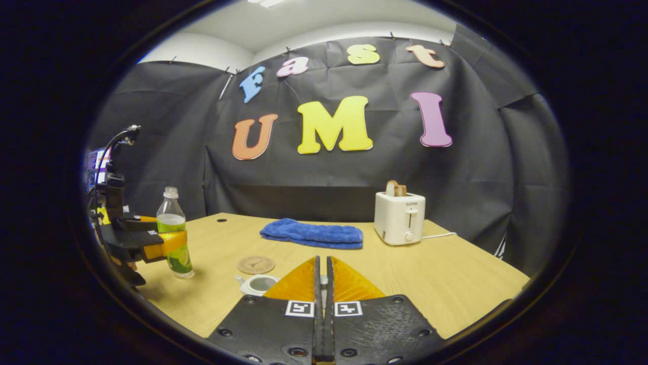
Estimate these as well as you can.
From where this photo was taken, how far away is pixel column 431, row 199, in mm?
About 603 millimetres.

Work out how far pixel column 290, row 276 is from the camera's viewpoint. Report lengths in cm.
About 10.6 centimetres.

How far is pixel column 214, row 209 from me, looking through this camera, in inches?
About 35.9 inches.

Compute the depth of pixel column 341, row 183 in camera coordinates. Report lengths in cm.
About 71.1 centimetres.

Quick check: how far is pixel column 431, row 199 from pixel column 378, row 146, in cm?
About 35.9 centimetres.

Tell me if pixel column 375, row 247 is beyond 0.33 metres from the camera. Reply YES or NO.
YES.

